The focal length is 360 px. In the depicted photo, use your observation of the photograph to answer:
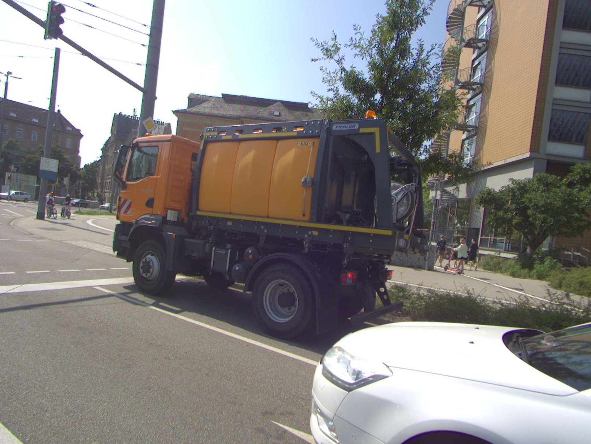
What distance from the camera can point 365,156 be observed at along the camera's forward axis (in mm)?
6532

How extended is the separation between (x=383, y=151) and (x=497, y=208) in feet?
76.0

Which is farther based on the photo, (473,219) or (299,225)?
(473,219)

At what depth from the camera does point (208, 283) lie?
8.63 meters

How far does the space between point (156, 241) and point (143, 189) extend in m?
1.02

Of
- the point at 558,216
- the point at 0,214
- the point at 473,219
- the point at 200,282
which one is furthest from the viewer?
the point at 473,219

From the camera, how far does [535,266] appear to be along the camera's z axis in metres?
23.1

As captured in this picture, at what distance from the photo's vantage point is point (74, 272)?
7.83m

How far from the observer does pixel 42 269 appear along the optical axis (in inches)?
303

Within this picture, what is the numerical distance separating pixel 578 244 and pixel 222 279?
26.4 metres

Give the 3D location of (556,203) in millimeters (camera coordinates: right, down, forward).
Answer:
(14401, -980, 20921)

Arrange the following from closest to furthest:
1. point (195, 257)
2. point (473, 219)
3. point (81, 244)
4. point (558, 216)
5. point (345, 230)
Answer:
point (345, 230) → point (195, 257) → point (81, 244) → point (558, 216) → point (473, 219)

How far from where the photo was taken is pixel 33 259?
8.87m

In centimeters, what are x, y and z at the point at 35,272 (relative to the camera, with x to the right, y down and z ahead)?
(-538, 101, 727)

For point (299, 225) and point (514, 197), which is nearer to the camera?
point (299, 225)

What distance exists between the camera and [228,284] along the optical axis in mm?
8372

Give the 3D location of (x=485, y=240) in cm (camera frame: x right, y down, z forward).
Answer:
(1543, 146, 3044)

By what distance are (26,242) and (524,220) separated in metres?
26.4

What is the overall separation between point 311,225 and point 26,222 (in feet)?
69.2

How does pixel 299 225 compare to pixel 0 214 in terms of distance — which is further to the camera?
pixel 0 214

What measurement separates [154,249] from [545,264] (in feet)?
72.7

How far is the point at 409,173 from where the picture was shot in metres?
6.72

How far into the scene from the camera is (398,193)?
5.19m
